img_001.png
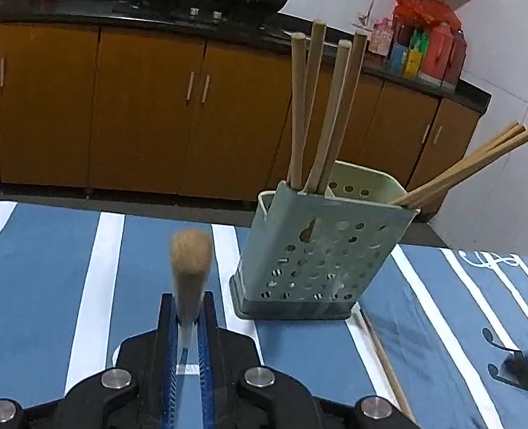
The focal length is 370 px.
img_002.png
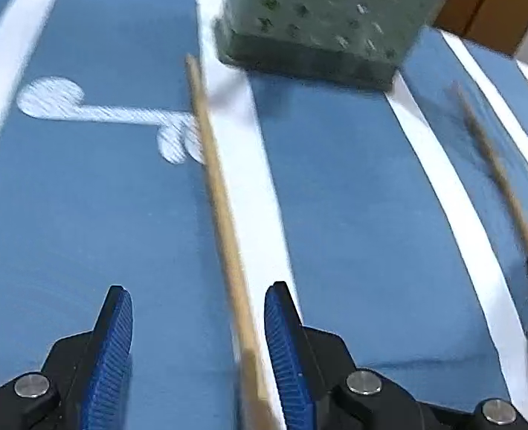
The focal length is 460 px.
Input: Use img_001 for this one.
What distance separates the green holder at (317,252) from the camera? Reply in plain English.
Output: Looking through the camera, the green holder at (317,252) is about 31.6 cm away.
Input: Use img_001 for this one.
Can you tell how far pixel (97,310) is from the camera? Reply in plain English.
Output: Pixel (97,310) has a depth from the camera of 29.6 cm.
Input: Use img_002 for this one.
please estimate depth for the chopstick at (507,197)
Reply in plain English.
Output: The z-distance from the camera to the chopstick at (507,197) is 28.8 cm.
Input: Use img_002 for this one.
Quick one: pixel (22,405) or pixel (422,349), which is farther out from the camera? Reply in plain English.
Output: Ranking pixel (422,349) and pixel (22,405) by depth, the farther comes out as pixel (422,349).
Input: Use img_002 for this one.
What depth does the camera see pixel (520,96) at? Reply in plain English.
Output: The estimated depth of pixel (520,96) from the camera is 42.0 cm.
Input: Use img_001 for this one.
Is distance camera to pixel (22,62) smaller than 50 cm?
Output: No.
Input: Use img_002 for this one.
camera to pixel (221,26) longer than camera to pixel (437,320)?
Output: Yes.
